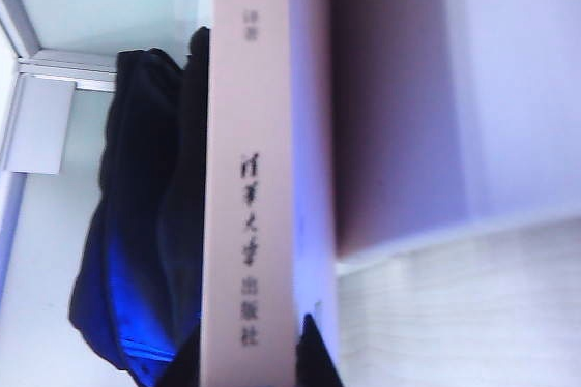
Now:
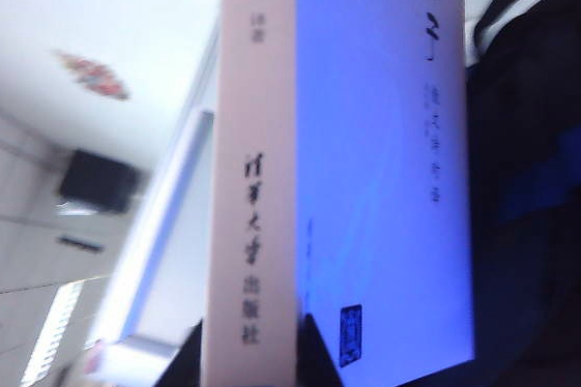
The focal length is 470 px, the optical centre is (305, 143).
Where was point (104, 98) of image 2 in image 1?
out of view
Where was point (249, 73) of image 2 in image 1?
moved
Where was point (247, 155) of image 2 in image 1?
moved
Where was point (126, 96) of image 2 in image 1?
out of view
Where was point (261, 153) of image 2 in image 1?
moved
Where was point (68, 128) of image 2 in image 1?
out of view
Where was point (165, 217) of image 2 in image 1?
out of view
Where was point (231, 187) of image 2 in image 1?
moved
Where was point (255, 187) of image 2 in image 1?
moved
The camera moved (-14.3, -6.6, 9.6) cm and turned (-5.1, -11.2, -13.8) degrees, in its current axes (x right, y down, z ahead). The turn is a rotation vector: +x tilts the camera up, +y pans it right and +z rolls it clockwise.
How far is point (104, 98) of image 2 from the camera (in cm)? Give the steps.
In image 1: out of view, so can't triangulate
Depth by eye ≈ 171.5 cm
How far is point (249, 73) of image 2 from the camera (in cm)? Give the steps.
In image 1: it moved, so can't triangulate
Depth by eye ≈ 10.0 cm
